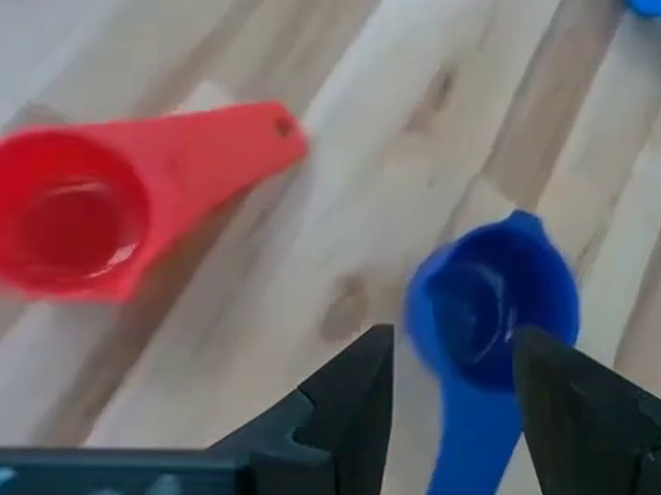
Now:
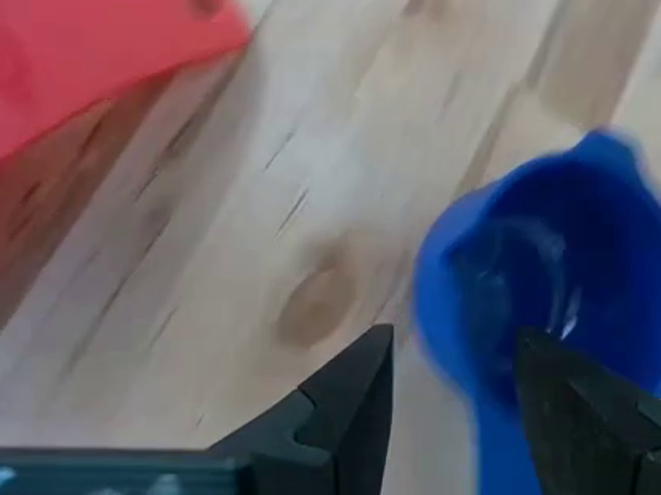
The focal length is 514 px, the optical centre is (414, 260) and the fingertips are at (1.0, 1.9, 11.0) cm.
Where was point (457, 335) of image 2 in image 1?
[434, 336]
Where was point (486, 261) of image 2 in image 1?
[453, 289]
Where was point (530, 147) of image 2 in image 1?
[483, 215]
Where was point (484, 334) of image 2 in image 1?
[453, 336]
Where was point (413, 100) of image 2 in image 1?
[408, 185]
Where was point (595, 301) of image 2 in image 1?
[525, 316]
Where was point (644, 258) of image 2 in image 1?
[551, 288]
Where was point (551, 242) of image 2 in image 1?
[496, 278]
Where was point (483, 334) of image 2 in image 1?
[452, 336]
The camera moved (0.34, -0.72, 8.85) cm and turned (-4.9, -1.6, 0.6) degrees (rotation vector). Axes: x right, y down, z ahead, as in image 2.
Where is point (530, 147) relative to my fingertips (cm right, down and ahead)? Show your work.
Same point in image 1: (483, 215)
Lens distortion: small
Corrected for the turn = (483, 215) rotated by (4.9, 1.6, -0.6) degrees = (498, 169)
Parallax in x = 498 - 530 = -32 px
Pixels from centre = 498 - 414 = 84 px
Depth = (focal length · move right - pixels from centre · move ahead) / parallax = (514 · 0.34 - 84 · 8.85) / (-32) = (174.76 - 743.4) / (-32) = -568.64 / (-32) = 17.8 cm
Right of the camera = (x - centre x) · depth / focal length = (530 - 414) · 17.8 / 514 = 4.0 cm
Down from the camera = (y - centre y) · depth / focal length = (147 - 260) · 17.8 / 514 = -3.9 cm
From the fingertips = (right, down, depth) - fingertips = (4.0, -3.9, 17.8) - (1.0, 1.9, 11.0) = (3.0, -5.8, 6.8) cm
Is that point where the fingertips would close? no
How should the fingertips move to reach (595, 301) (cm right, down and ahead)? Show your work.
Same point in image 1: (525, 316)
Lens distortion: small
Corrected for the turn = (525, 316) rotated by (4.9, 1.6, -0.6) degrees = (540, 271)
Parallax in x = 540 - 595 = -55 px
Pixels from centre = 540 - 414 = 126 px
Depth = (focal length · move right - pixels from centre · move ahead) / parallax = (514 · 0.34 - 126 · 8.85) / (-55) = (174.76 - 1115.1) / (-55) = -940.34 / (-55) = 17.1 cm
Right of the camera = (x - centre x) · depth / focal length = (595 - 414) · 17.1 / 514 = 6.0 cm
Down from the camera = (y - centre y) · depth / focal length = (301 - 260) · 17.1 / 514 = 1.4 cm
From the fingertips = (right, down, depth) - fingertips = (6.0, 1.4, 17.1) - (1.0, 1.9, 11.0) = (5.0, -0.5, 6.1) cm
Is that point where the fingertips would close? no
